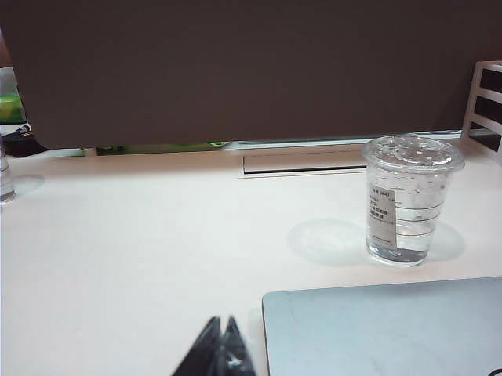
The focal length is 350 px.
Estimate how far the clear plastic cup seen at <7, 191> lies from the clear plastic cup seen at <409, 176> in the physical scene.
0.578 m.
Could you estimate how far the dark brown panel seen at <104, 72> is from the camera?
0.654 m.
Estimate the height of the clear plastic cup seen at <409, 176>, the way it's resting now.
0.124 m.
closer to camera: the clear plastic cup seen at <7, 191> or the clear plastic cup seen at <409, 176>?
The clear plastic cup seen at <409, 176>.
